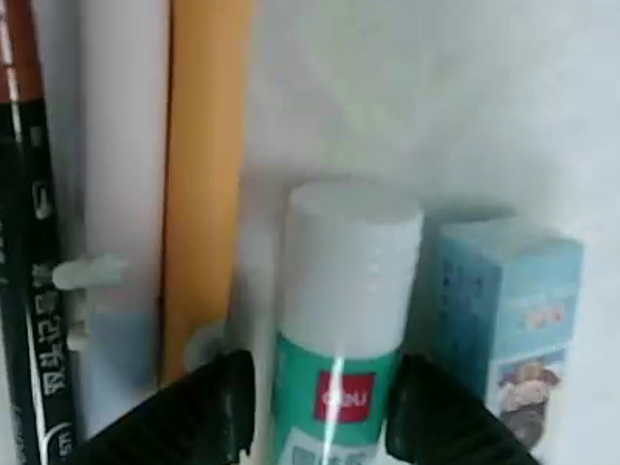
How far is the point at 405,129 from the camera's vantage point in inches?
4.65

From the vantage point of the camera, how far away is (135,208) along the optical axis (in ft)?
0.36

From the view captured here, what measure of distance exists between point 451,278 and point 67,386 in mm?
71

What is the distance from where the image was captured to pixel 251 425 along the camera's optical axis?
0.418 ft

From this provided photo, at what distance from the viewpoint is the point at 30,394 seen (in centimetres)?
12.0

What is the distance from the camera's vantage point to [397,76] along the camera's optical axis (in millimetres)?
115

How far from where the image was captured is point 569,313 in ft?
0.39

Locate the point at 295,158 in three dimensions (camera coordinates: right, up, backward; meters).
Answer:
(-0.003, 0.013, -0.120)

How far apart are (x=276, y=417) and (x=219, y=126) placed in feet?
0.17

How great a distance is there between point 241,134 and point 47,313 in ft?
0.15

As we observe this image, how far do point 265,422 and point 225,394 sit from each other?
28 mm

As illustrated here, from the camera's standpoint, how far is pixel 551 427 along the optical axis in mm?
125

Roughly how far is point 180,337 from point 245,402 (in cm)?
1.7

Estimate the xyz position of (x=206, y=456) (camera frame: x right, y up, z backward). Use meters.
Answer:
(-0.016, -0.034, -0.104)

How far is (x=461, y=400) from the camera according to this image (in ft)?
0.38

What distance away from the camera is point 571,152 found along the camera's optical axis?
120mm

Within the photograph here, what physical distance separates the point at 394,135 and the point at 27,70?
59 millimetres

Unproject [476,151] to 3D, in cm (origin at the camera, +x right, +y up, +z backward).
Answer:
(2.8, 1.4, -11.9)
